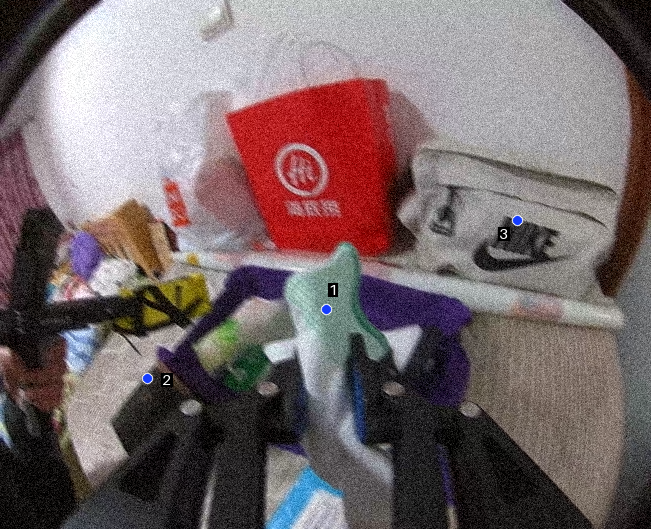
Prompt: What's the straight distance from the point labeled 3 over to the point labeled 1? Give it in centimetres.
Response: 26.7 cm

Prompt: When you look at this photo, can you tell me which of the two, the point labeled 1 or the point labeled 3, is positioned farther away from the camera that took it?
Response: the point labeled 3

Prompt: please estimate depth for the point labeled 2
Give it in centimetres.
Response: 22.7 cm

